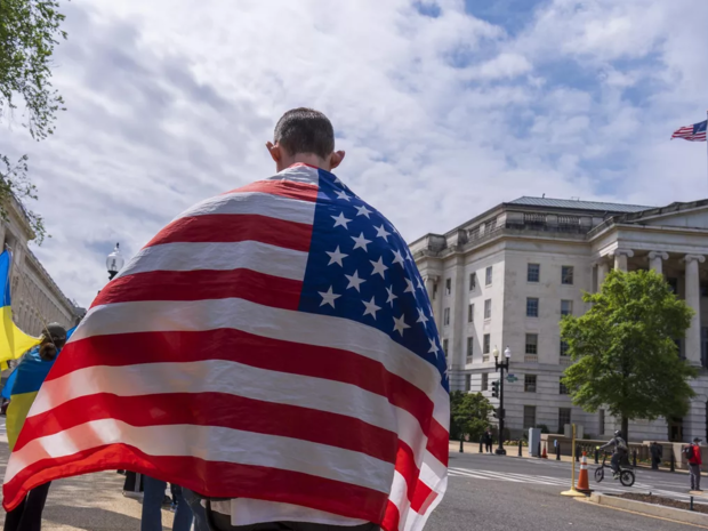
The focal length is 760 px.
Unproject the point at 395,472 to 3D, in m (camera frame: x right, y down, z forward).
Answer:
(0.16, 0.78, 2.85)

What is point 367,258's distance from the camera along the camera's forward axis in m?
2.67

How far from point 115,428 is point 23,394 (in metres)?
4.30

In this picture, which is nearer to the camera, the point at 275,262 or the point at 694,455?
the point at 275,262

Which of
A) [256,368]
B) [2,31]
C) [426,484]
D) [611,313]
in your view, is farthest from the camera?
[611,313]

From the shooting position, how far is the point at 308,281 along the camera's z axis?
2.54 metres

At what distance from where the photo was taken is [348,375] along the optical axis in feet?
8.09

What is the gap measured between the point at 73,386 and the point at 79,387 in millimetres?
21

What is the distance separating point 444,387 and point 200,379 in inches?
39.9

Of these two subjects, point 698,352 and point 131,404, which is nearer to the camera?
point 131,404

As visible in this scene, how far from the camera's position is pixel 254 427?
233cm

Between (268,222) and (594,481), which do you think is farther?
(594,481)

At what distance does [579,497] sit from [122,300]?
1831 centimetres

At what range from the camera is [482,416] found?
6015 centimetres

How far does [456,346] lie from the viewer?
242ft

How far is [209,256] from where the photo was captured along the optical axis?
2564 mm

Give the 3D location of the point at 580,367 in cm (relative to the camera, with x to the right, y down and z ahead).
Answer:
(1399, 628, 4704)

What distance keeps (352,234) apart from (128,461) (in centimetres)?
107

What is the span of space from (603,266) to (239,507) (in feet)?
216

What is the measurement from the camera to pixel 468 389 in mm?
70063

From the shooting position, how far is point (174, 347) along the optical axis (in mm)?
2478

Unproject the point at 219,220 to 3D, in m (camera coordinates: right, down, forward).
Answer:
(-0.47, -0.16, 2.63)

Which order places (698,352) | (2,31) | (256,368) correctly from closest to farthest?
(256,368)
(2,31)
(698,352)
